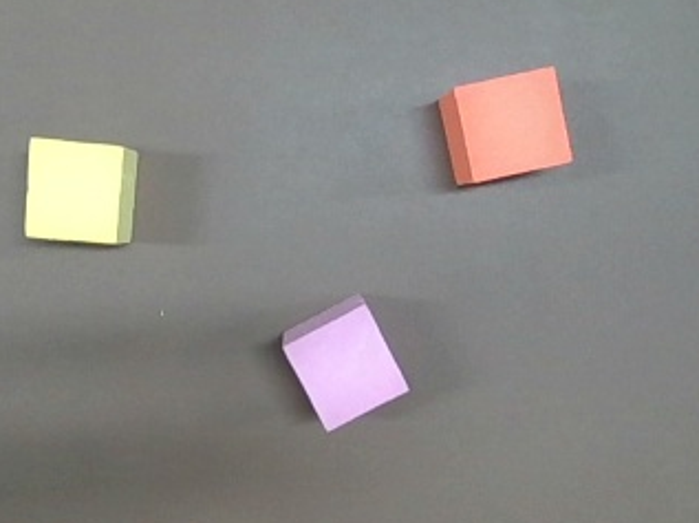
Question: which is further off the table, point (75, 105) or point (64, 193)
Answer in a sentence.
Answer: Point (64, 193) is higher.

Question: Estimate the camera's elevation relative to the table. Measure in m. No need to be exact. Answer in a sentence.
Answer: It's 0.59 metres up.

